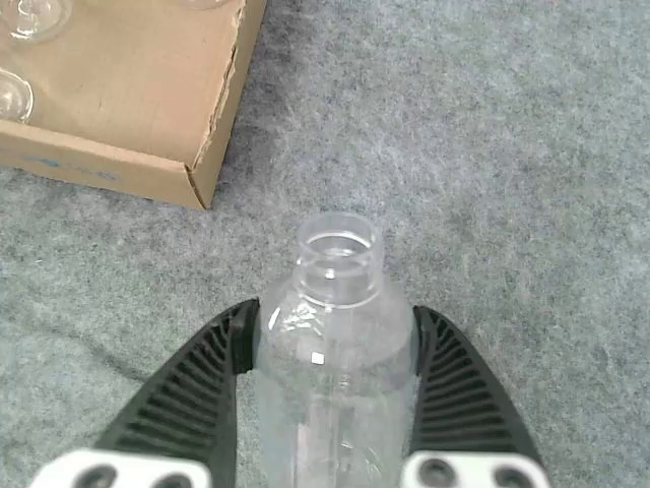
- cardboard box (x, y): x=152, y=101
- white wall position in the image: White wall not visible
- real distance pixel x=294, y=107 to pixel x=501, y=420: 0.192 metres
